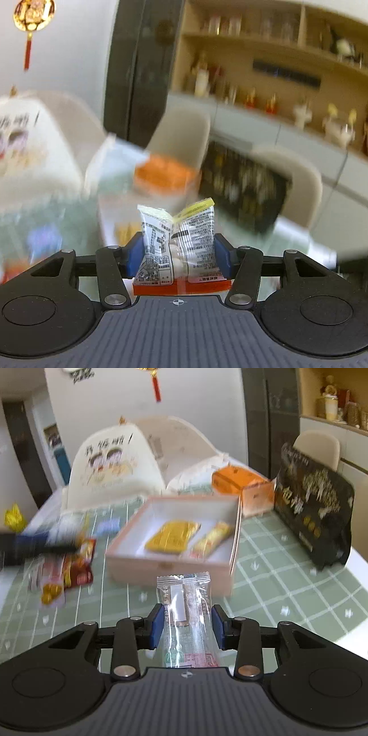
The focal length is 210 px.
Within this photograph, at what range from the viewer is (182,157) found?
1.308 meters

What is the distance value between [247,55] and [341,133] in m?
0.809

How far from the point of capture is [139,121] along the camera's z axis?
170.0cm

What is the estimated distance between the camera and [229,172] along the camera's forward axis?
0.504 metres

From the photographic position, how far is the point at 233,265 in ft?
0.307

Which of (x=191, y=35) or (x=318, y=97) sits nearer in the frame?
(x=318, y=97)

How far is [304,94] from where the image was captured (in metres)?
1.101

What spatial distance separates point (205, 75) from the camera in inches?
51.77

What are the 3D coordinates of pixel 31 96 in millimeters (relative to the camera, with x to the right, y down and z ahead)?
(-447, -262, 465)

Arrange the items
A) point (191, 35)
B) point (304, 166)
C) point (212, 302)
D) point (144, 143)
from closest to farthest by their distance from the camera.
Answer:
point (212, 302) → point (304, 166) → point (191, 35) → point (144, 143)

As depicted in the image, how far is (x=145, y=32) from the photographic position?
4.565 feet

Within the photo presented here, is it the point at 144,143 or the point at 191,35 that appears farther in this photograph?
the point at 144,143

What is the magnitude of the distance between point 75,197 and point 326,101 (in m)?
1.383

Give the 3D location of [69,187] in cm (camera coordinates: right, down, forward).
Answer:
(-27.8, 0.8, 46.2)

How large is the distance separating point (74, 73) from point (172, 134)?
1.159 meters

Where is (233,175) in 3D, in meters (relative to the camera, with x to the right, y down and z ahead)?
(0.118, -0.021, 0.499)

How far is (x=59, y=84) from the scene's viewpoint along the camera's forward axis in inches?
58.40

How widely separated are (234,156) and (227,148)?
2.8 centimetres

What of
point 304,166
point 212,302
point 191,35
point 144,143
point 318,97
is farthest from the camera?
point 144,143

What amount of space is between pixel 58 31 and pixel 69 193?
66.75 inches

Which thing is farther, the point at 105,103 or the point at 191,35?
the point at 105,103

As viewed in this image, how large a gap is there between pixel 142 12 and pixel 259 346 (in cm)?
201.7

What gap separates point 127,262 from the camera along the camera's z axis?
9.2 cm
